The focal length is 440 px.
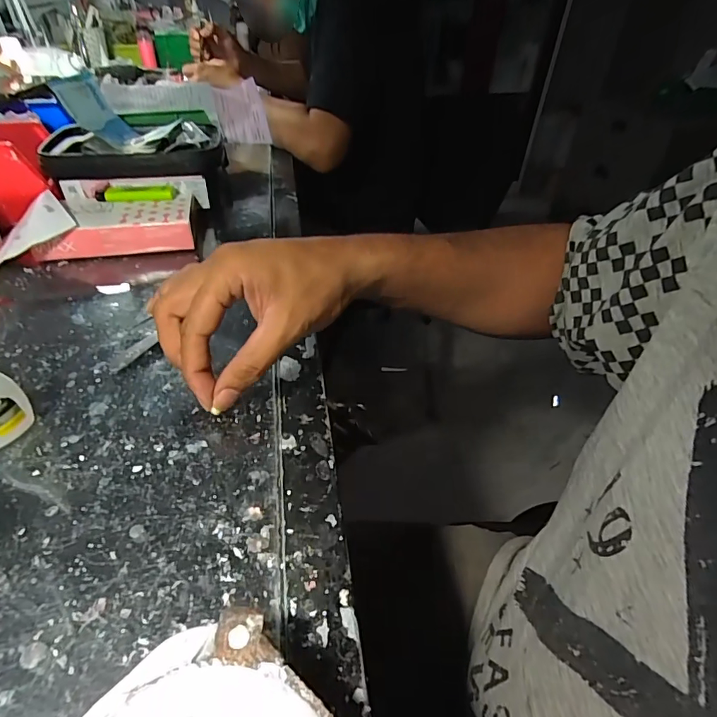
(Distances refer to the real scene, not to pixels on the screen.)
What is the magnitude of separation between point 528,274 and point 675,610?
238 mm

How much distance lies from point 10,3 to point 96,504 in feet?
4.62

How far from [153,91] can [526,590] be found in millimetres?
720

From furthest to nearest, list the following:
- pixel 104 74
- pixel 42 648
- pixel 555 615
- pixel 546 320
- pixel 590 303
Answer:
pixel 104 74, pixel 546 320, pixel 590 303, pixel 555 615, pixel 42 648

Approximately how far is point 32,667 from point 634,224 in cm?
39.3

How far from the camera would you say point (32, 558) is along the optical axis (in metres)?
0.20

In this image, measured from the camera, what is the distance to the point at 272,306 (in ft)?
0.84

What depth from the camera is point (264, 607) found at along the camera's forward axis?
19.6 cm

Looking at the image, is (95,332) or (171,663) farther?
(95,332)

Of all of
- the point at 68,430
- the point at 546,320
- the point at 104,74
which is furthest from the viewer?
the point at 104,74

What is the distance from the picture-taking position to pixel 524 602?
0.28 m

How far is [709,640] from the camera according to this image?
0.16m

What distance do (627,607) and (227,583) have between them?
17.8cm

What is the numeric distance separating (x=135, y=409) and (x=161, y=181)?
0.30 m

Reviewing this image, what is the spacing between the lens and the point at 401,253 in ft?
0.98

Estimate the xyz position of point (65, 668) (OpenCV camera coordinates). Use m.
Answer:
(-0.120, 0.127, 0.172)

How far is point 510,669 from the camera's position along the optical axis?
0.857 ft

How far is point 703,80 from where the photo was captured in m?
1.81

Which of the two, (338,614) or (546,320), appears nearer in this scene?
(338,614)

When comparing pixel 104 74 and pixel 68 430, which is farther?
pixel 104 74

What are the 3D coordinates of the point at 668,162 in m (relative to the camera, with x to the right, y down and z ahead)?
(1.144, -0.727, 1.700)

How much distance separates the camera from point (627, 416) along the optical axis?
257 mm

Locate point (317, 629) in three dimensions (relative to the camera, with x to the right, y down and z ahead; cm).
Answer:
(-1.9, 11.9, 19.2)
